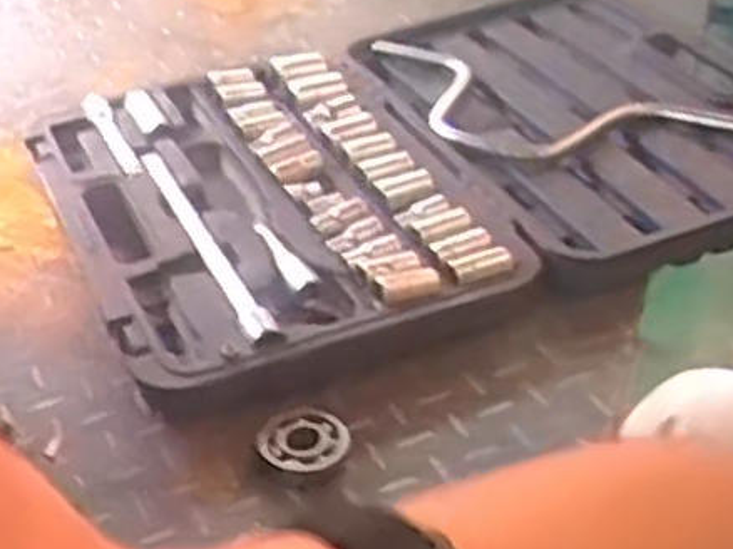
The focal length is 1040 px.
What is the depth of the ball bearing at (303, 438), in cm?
60.4
